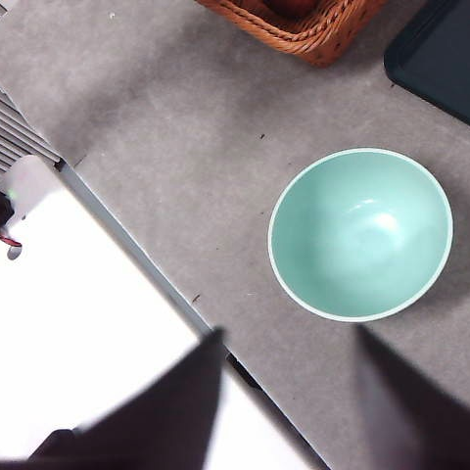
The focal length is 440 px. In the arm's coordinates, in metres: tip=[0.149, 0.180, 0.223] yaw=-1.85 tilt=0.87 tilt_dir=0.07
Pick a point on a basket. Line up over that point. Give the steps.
Basket: at (316, 38)
Spot straight below the gripper: (398, 396)
Offset right in the image ≈ -0.028 m
Offset up in the image ≈ 0.258 m
Image right, in the arm's axes = (cos(yaw), sin(yaw)) = (cos(-1.85), sin(-1.85)) = (-0.276, -0.961)
Image up, in the arm's axes = (-sin(yaw), cos(yaw)) = (0.961, -0.276)
Move = offset right * image right + offset up * image up = -0.028 * (-0.276, -0.961) + 0.258 * (0.961, -0.276) = (0.256, -0.044) m
New position = tip + move = (0.149, 0.180) + (0.256, -0.044) = (0.405, 0.136) m
Distance to move = sqrt(0.256^2 + (-0.044)^2) = 0.260 m
Lined up already (within 0.02 m)? 0.260 >= 0.02, so no
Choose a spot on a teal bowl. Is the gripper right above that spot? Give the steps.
Teal bowl: at (360, 230)
Spot straight below the gripper: (398, 396)
Offset right in the image ≈ -0.016 m
Offset up in the image ≈ 0.121 m
Image right, in the arm's axes = (cos(yaw), sin(yaw)) = (cos(-1.85), sin(-1.85)) = (-0.276, -0.961)
Image up, in the arm's axes = (-sin(yaw), cos(yaw)) = (0.961, -0.276)
Move = offset right * image right + offset up * image up = -0.016 * (-0.276, -0.961) + 0.121 * (0.961, -0.276) = (0.121, -0.018) m
New position = tip + move = (0.149, 0.180) + (0.121, -0.018) = (0.270, 0.162) m
Distance to move = sqrt(0.121^2 + (-0.018)^2) = 0.122 m
Lined up (within 0.02 m)? 0.122 >= 0.02, so no
